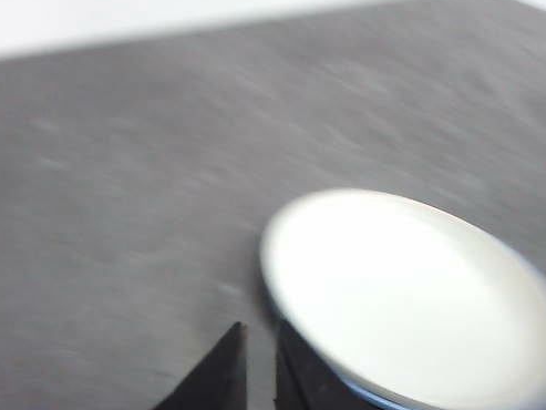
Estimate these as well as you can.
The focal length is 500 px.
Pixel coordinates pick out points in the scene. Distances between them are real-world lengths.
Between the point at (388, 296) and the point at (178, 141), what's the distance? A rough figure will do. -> 11 inches
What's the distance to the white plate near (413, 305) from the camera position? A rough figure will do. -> 15 inches
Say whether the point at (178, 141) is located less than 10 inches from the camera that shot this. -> no
